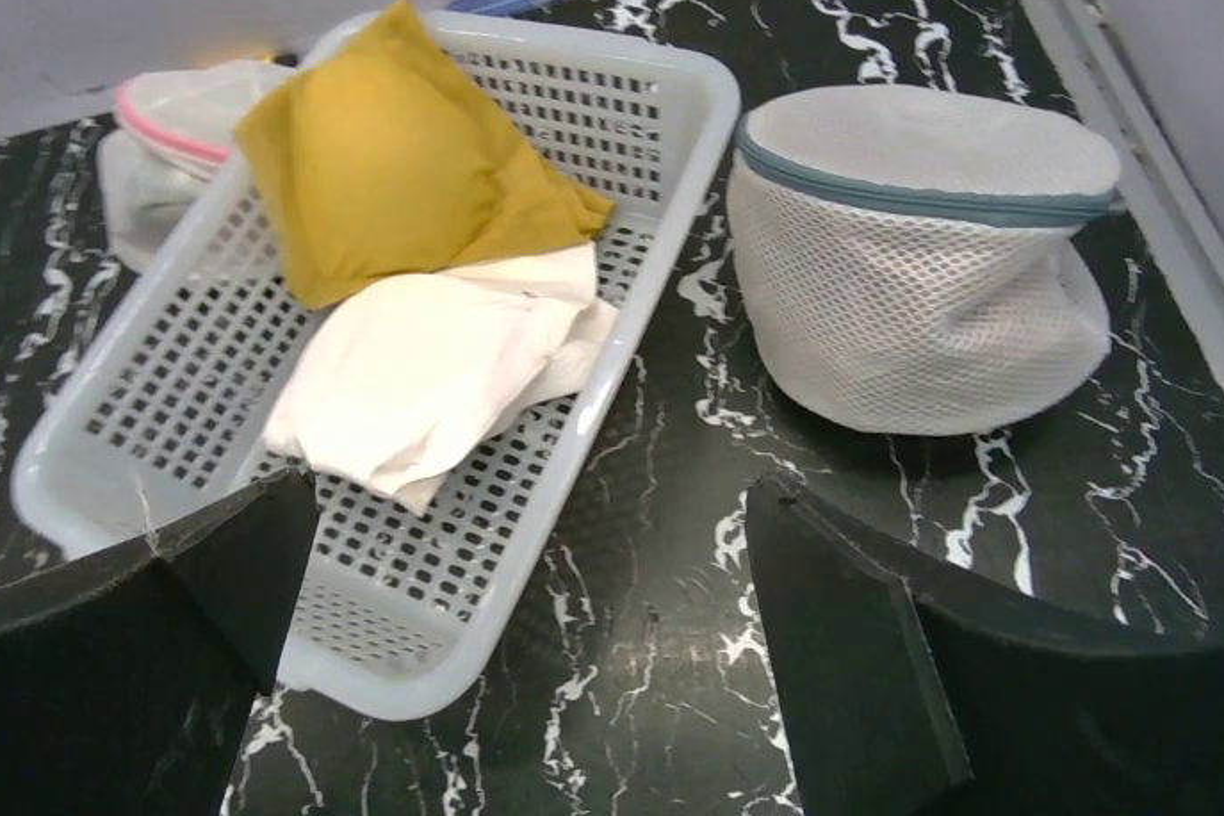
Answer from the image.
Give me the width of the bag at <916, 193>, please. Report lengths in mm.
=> That'd be about 166 millimeters.
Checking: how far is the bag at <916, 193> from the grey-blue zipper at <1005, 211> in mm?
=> roughly 32 millimeters
